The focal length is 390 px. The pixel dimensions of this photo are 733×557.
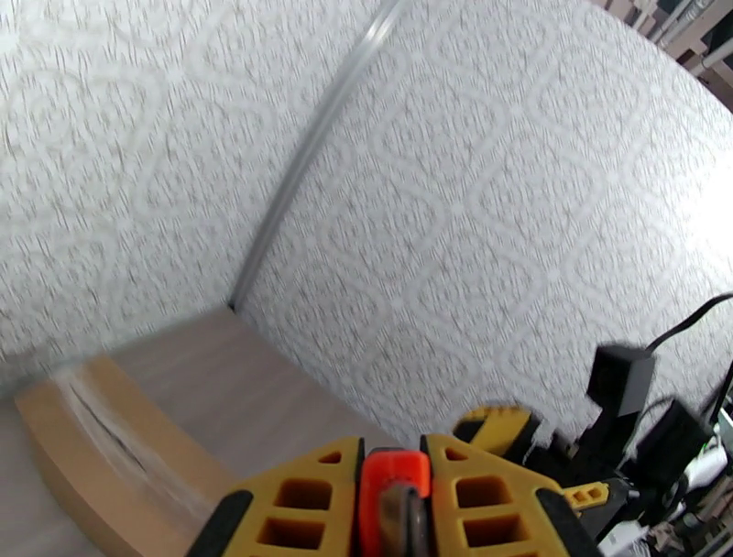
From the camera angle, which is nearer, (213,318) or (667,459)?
(667,459)

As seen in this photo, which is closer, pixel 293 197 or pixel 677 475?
pixel 677 475

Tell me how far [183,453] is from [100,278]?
307 mm

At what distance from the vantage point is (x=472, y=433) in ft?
0.848

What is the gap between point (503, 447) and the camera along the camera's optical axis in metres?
0.267

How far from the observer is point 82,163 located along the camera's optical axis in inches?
12.22

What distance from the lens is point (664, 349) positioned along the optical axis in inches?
23.86

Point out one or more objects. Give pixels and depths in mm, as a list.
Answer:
- knife (395, 476): 61 mm

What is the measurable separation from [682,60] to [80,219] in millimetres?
3497

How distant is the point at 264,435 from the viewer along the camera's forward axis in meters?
0.538

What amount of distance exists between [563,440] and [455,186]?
0.505 meters

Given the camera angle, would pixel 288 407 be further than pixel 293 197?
No

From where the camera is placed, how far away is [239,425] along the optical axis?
52.6 cm

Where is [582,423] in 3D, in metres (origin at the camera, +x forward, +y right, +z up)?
(0.660, 0.392, -0.320)

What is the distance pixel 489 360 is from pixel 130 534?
64.8cm

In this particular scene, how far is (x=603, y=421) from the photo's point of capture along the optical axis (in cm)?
21.5

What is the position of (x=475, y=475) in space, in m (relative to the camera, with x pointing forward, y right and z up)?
(0.068, 0.017, -0.042)

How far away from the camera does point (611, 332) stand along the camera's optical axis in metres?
0.633
